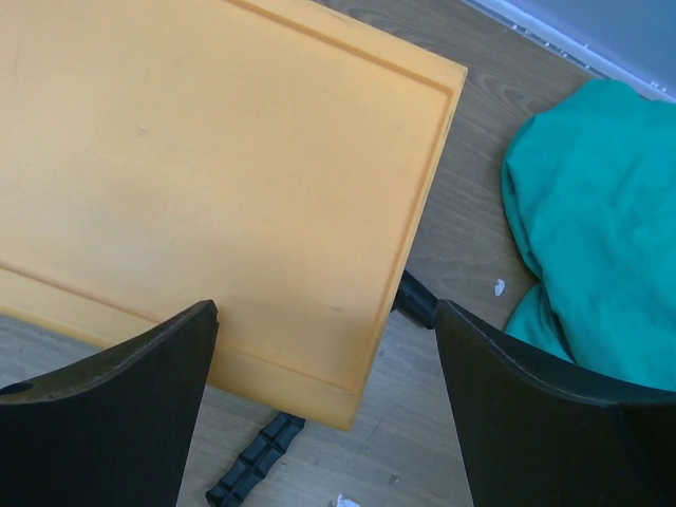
Q1. If the robot shifts sideways to the camera's right, does it go toward or away from the green cloth at [589, 166]?
A1. toward

Q2. If the yellow toolbox lid at [236, 153] were pushed a little toward the right edge of the frame, would it get farther from the centre?
A2. no

